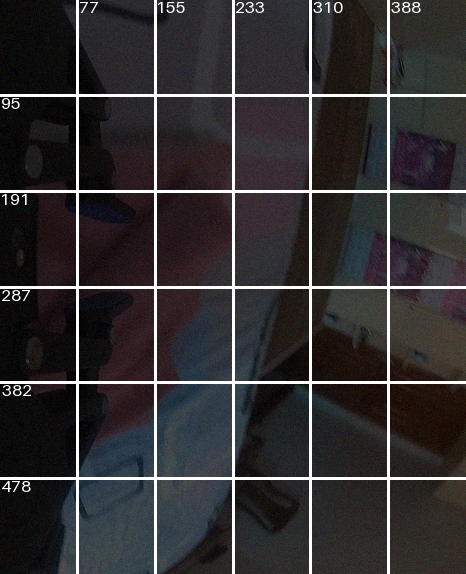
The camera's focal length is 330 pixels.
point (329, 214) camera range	1.55 metres
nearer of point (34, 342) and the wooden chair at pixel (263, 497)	point (34, 342)
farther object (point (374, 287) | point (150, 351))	point (374, 287)
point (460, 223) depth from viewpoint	1.76 metres
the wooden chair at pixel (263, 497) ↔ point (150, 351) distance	2.59 metres
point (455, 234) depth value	1.81 metres
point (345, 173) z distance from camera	1.56 metres
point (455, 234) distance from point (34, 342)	2.37 metres
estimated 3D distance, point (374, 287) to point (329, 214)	1.04 metres
